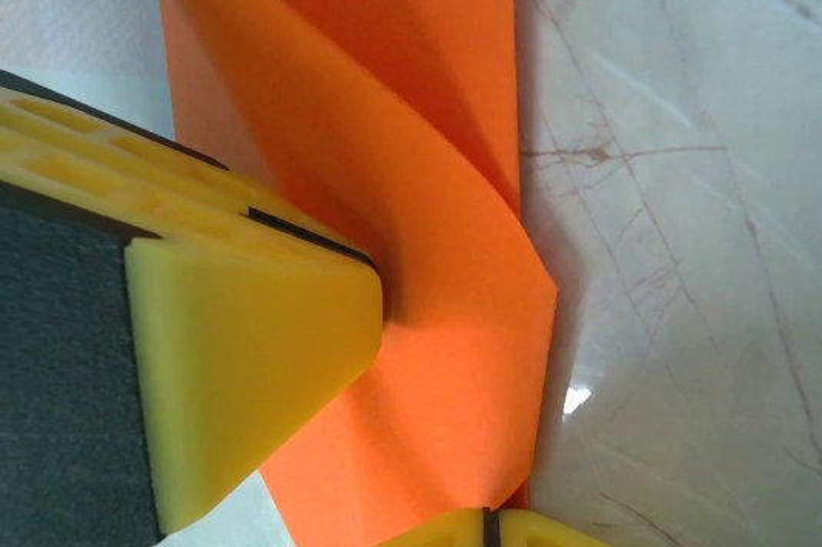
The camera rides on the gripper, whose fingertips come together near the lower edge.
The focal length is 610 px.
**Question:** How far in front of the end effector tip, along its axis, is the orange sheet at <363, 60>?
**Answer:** The orange sheet at <363, 60>: 0.026 m.

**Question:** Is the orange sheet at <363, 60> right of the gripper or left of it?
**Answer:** Easy: left.

